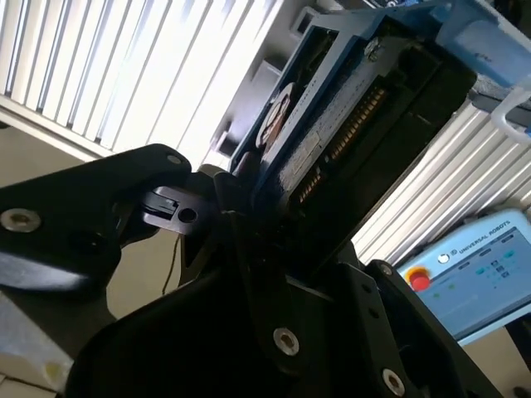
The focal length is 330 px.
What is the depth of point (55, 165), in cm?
47.7
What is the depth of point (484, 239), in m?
0.49
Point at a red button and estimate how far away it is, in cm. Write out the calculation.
Pixel: (419, 281)
Opposite edges: (415, 272), (423, 289)
Span in the image = √((423 - 415)² + (289 - 272)²) = 19 px
True span ≈ 3.0 cm
Depth = focal length × true span / span in the image = 330 × 3.0 / 19 = 52.1 cm
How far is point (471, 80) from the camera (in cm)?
7.9
